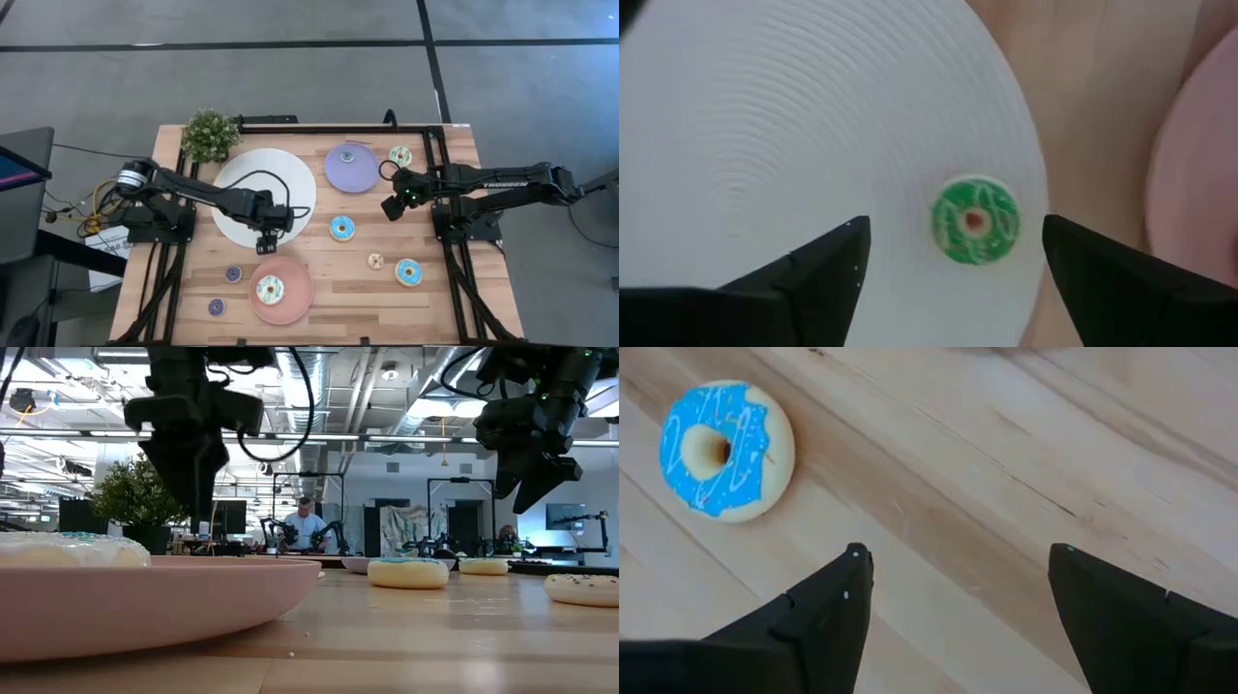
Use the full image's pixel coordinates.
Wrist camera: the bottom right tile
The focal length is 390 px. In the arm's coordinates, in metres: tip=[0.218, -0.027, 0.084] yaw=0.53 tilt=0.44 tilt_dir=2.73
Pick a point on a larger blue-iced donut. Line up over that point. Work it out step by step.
Larger blue-iced donut: pixel (725, 450)
Spot straight below the gripper: (992, 526)
Gap right in the image ≈ -0.156 m
Gap up in the image ≈ 0.044 m
Image right, in the arm's axes = (cos(yaw), sin(yaw)) = (cos(0.53), sin(0.53)) = (0.863, 0.506)
Image up, in the arm's axes = (-sin(yaw), cos(yaw)) = (-0.506, 0.863)
Move = gap right × image right + gap up × image up = -0.156 × (0.863, 0.506) + 0.044 × (-0.506, 0.863) = (-0.157, -0.041) m
Goal = tip + move = (0.218, -0.027) + (-0.157, -0.041) = (0.061, -0.068) m
Length of the move = √((-0.157)² + (-0.041)²) = 0.162 m
Already lined up (within 0.02 m)? 0.162 ≥ 0.02, so no
